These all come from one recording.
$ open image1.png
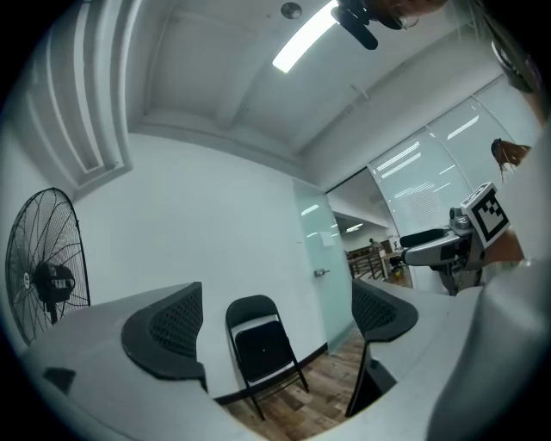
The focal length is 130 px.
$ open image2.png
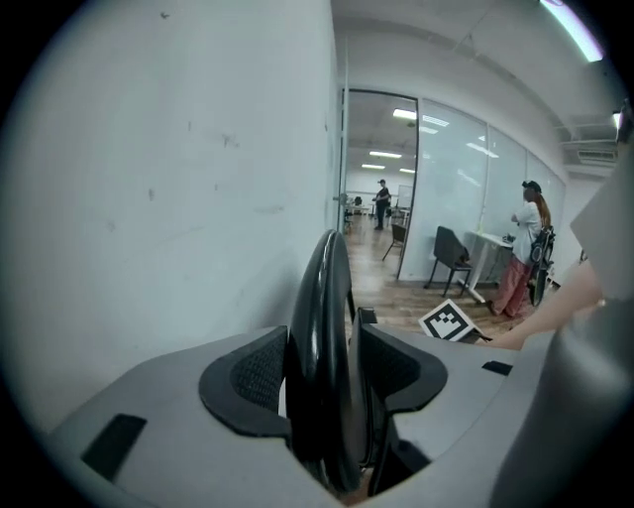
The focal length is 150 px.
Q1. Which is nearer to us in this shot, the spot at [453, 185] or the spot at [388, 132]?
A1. spot at [453, 185]

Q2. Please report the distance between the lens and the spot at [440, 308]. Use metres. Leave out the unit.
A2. 0.20

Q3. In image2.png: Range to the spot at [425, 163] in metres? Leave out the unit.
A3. 1.38

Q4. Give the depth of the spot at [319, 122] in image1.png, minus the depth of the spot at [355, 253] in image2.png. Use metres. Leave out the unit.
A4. -0.87

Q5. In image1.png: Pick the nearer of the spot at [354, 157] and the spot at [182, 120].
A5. spot at [182, 120]

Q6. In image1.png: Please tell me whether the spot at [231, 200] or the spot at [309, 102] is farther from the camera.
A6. spot at [309, 102]

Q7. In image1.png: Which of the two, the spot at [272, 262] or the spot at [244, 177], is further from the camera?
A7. spot at [244, 177]

